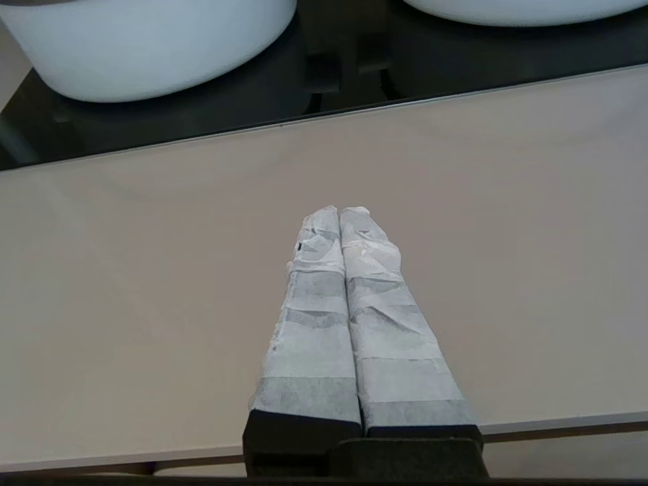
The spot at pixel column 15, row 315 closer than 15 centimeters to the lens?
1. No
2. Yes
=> 1
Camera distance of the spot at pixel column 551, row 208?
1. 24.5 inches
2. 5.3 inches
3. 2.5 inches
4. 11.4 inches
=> 4
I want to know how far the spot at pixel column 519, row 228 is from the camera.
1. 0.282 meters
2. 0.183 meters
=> 1
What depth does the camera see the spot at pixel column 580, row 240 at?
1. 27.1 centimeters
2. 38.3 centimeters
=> 1
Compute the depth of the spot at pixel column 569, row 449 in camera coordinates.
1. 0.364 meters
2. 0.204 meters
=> 2
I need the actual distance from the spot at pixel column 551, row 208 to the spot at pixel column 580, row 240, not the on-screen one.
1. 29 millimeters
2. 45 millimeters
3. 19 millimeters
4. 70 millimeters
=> 1
